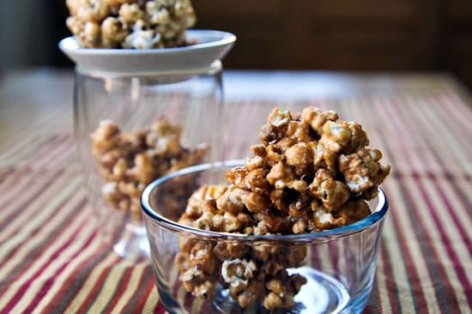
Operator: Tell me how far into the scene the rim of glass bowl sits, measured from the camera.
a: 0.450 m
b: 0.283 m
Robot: a
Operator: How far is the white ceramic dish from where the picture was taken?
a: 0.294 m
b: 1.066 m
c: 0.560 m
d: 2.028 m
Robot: c
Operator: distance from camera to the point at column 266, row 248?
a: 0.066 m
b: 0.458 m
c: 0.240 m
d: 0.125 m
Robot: b
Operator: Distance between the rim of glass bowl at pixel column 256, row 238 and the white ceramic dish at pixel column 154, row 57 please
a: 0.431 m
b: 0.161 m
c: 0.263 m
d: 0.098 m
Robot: b
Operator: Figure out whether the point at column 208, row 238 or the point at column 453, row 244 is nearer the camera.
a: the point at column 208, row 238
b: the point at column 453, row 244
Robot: a
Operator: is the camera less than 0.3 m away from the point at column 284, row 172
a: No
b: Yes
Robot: a
